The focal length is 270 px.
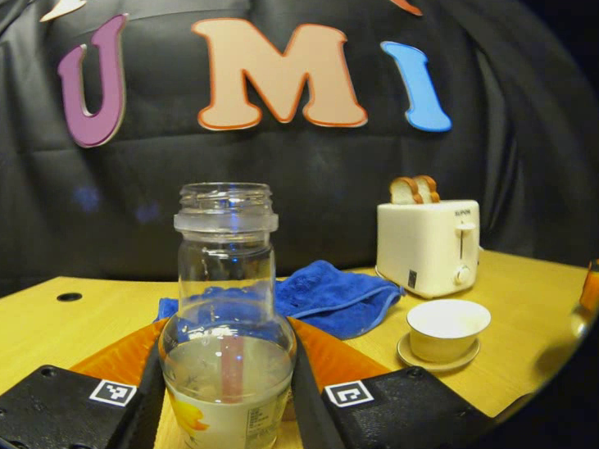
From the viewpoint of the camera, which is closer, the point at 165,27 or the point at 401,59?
the point at 165,27

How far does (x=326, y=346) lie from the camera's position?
11.4 cm

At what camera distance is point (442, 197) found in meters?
0.56

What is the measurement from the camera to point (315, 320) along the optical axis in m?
0.30

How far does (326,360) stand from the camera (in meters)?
0.10

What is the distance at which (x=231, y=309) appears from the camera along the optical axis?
0.09 m

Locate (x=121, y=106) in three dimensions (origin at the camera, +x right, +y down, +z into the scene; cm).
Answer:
(-32.9, -26.3, 37.1)

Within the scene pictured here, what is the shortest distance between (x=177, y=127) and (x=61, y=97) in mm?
320

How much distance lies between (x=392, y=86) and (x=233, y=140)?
0.40m

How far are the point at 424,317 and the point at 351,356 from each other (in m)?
0.17

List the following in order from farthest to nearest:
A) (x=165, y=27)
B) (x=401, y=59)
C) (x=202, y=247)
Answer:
(x=401, y=59) → (x=165, y=27) → (x=202, y=247)

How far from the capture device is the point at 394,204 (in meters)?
0.47

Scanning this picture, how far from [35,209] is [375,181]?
29.90 inches

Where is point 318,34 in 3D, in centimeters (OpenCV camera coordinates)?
(8.1, -47.8, 45.0)

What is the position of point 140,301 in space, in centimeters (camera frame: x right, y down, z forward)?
(-27.3, 16.3, 38.6)

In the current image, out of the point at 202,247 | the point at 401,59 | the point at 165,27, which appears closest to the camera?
the point at 202,247

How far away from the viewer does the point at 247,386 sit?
84 mm

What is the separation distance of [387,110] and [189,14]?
1.686 ft

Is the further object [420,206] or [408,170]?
[408,170]

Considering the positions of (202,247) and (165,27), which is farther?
(165,27)

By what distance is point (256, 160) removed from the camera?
18.12 inches

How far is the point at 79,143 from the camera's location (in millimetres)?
369

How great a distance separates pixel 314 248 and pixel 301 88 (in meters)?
0.36
